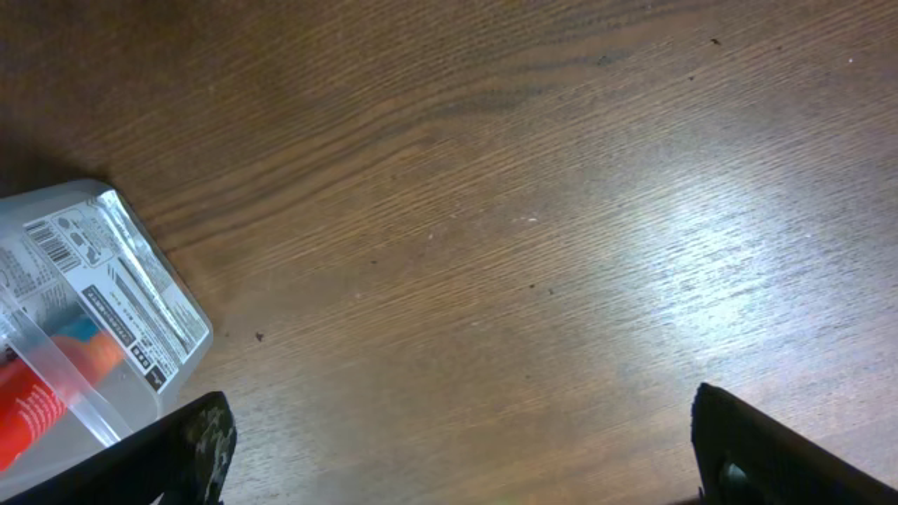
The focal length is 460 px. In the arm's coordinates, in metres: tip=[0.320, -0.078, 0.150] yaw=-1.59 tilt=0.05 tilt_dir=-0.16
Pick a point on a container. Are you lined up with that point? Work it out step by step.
Container: at (104, 321)
Spot straight below the gripper: (444, 206)
Gap right in the picture ~ -0.145 m
Gap up in the picture ~ -0.033 m
Picture right, in the arm's axes = (cos(yaw), sin(yaw)) = (cos(-1.59), sin(-1.59)) = (-0.019, -1.000)
Picture up, in the arm's axes = (-sin(yaw), cos(yaw)) = (1.000, -0.019)
Move = gap right * picture right + gap up * picture up = -0.145 * (-0.019, -1.000) + (-0.033) * (1.000, -0.019) = (-0.030, 0.146) m
Target = tip + move = (0.320, -0.078) + (-0.030, 0.146) = (0.290, 0.068) m
Length of the move = sqrt((-0.030)**2 + 0.146**2) = 0.149 m
Lined up (within 0.02 m)? 0.149 >= 0.02, so no
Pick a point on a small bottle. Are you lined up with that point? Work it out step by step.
Small bottle: at (32, 408)
Spot straight below the gripper: (444, 206)
Gap right in the picture ~ -0.150 m
Gap up in the picture ~ -0.048 m
Picture right, in the arm's axes = (cos(yaw), sin(yaw)) = (cos(-1.59), sin(-1.59)) = (-0.019, -1.000)
Picture up, in the arm's axes = (-sin(yaw), cos(yaw)) = (1.000, -0.019)
Move = gap right * picture right + gap up * picture up = -0.150 * (-0.019, -1.000) + (-0.048) * (1.000, -0.019) = (-0.045, 0.151) m
Target = tip + move = (0.320, -0.078) + (-0.045, 0.151) = (0.275, 0.073) m
Length of the move = sqrt((-0.045)**2 + 0.151**2) = 0.158 m
Lined up (within 0.02 m)? 0.158 >= 0.02, so no
